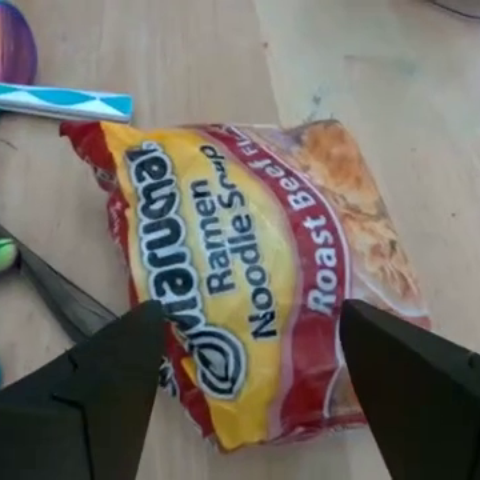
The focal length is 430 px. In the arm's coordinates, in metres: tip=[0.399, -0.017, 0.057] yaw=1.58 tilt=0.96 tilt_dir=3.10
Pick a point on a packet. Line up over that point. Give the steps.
Packet: pixel (254, 287)
Spot straight below the gripper: (243, 334)
Offset right in the image: about 0.002 m
Offset up in the image: about 0.013 m
Image right, in the arm's axes = (cos(yaw), sin(yaw)) = (cos(1.58), sin(1.58)) = (-0.009, 1.000)
Image up, in the arm's axes = (-sin(yaw), cos(yaw)) = (-1.000, -0.009)
Move = offset right * image right + offset up * image up = 0.002 * (-0.009, 1.000) + 0.013 * (-1.000, -0.009) = (-0.013, 0.002) m
Goal = tip + move = (0.399, -0.017) + (-0.013, 0.002) = (0.386, -0.015) m
Length of the move = sqrt((-0.013)^2 + 0.002^2) = 0.013 m
Lined up to begin with (within 0.02 m)? 0.013 < 0.02, so yes
